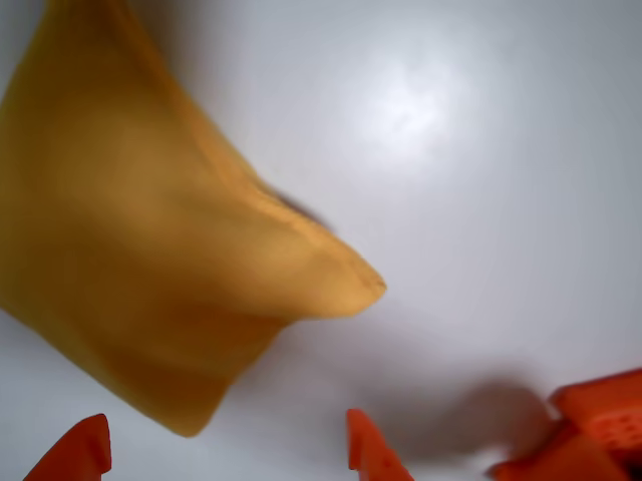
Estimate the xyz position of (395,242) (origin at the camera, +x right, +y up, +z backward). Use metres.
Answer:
(0.032, 0.001, -0.145)

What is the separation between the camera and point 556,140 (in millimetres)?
126

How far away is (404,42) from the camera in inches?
4.40

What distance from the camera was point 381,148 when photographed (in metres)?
0.128

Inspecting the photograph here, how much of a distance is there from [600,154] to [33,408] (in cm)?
29.7

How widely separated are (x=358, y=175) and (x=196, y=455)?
7.86 inches

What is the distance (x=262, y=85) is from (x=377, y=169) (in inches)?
1.97

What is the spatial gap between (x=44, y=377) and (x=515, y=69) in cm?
25.1

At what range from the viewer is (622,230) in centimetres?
14.3

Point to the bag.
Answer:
[151, 261]

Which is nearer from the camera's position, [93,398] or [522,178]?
[522,178]

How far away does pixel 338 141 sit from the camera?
12.7cm

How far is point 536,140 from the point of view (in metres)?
0.126

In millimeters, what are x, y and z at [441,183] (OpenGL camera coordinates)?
(47, 24, -133)

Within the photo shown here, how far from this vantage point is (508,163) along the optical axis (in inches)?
5.10

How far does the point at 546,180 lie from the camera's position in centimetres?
13.3

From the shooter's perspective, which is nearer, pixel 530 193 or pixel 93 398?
pixel 530 193

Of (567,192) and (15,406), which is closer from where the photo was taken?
(567,192)
